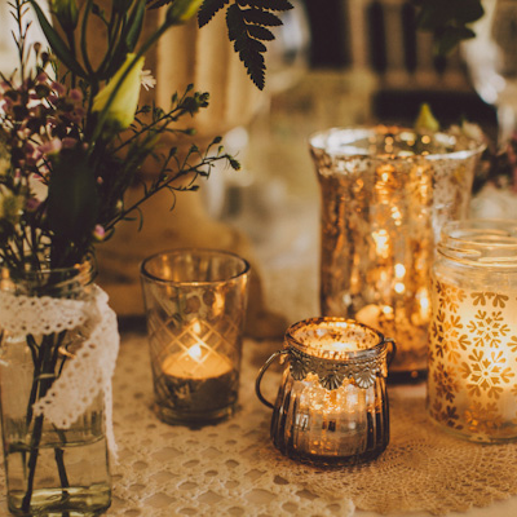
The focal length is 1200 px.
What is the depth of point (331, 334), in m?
0.747
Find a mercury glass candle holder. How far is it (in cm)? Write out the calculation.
Position in the image: (388, 226)
Opposite edges: (390, 379), (393, 128)
Size in the image = √((393 - 390)² + (379 - 128)²) = 251 px
Physical size ≈ 16.9 cm
Depth = focal length × physical size / size in the image = 1200 × 16.9 / 251 = 80.8 cm
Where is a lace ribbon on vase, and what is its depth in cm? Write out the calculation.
Position in the image: (84, 358)
Opposite edges: (44, 296), (116, 455)
Size in the image = √((116 - 44)² + (455 - 296)²) = 175 px
Physical size ≈ 9.3 cm
Depth = focal length × physical size / size in the image = 1200 × 9.3 / 175 = 63.8 cm
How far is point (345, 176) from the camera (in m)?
0.796
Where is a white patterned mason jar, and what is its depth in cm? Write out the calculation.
Position in the image: (493, 328)
Opposite edges: (487, 440), (498, 220)
Size in the image = √((498 - 487)² + (440 - 220)²) = 220 px
Physical size ≈ 13.5 cm
Depth = focal length × physical size / size in the image = 1200 × 13.5 / 220 = 73.6 cm
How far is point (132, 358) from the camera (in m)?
0.873
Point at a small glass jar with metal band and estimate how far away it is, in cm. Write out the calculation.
Position in the image: (331, 393)
Opposite edges: (326, 464), (337, 318)
Size in the image = √((337 - 326)² + (464 - 318)²) = 146 px
Physical size ≈ 8.7 cm
Depth = focal length × physical size / size in the image = 1200 × 8.7 / 146 = 71.5 cm
